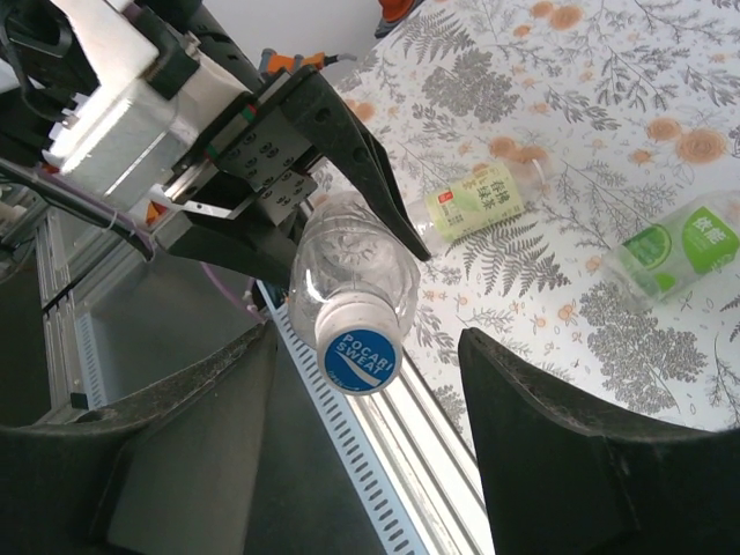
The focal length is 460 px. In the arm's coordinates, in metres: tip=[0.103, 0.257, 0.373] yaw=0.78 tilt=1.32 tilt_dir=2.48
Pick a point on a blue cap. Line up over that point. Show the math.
Blue cap: pixel (361, 357)
Spot straight below the gripper: (368, 335)
Error right in the picture ≈ -0.006 m
Error up in the picture ≈ -0.006 m
Picture right, in the arm's axes = (cos(yaw), sin(yaw)) = (cos(0.78), sin(0.78)) = (0.711, 0.703)
Picture up, in the arm's axes = (-sin(yaw), cos(yaw)) = (-0.703, 0.711)
Move = error right × picture right + error up × picture up = -0.006 × (0.711, 0.703) + (-0.006) × (-0.703, 0.711) = (0.000, -0.008) m
New position = tip + move = (0.103, 0.257) + (0.000, -0.008) = (0.103, 0.249) m
Length of the move = √(0.000² + (-0.008)²) = 0.008 m
Lined up before moving (within 0.02 m)? 0.008 < 0.02, so yes
